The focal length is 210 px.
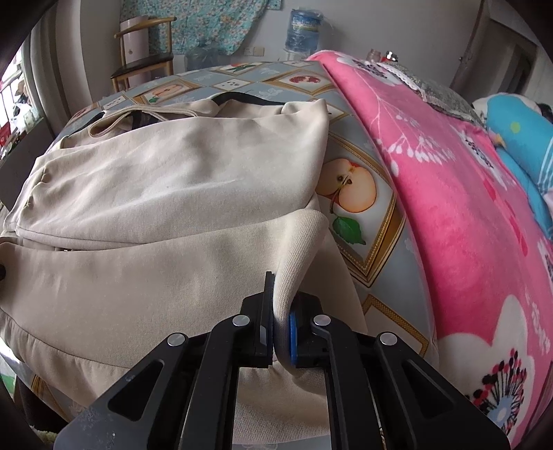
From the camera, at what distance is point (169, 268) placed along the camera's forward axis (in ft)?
0.377

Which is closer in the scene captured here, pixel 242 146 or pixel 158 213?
pixel 158 213

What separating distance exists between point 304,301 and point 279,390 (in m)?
0.053

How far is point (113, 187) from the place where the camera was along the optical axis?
146mm

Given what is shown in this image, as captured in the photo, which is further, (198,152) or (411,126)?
(411,126)

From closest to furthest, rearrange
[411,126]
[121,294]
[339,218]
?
1. [121,294]
2. [339,218]
3. [411,126]

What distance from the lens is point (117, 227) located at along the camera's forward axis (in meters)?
0.119

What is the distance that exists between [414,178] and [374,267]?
13.8cm

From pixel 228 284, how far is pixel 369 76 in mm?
524

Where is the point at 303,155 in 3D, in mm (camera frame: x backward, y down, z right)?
(-172, -61, 19)

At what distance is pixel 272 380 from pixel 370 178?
175 millimetres

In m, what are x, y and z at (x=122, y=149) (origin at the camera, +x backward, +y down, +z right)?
(-0.173, -0.086, -0.173)

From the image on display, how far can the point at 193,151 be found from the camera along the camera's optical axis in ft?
0.563

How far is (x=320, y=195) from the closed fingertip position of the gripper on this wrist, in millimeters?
82

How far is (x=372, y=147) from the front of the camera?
0.699ft

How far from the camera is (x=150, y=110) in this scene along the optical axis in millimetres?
187

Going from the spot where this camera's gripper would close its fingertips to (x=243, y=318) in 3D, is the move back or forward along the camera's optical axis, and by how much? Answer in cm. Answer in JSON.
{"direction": "back", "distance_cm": 5.0}

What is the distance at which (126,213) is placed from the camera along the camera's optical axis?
0.402 ft

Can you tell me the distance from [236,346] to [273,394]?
0.049m

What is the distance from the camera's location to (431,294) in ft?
0.506

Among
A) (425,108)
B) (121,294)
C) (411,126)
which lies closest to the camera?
(121,294)

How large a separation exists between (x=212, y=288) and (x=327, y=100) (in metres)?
0.288

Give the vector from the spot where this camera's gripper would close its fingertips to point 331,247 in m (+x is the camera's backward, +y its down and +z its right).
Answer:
(-0.001, -0.025, 0.030)

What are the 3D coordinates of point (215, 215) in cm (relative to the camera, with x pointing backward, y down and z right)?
(-13.2, -0.9, -4.2)

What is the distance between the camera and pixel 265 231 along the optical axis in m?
0.129

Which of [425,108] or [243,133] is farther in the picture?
[425,108]

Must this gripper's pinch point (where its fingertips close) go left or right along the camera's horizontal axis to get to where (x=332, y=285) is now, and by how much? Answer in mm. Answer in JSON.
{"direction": "right", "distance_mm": 28}
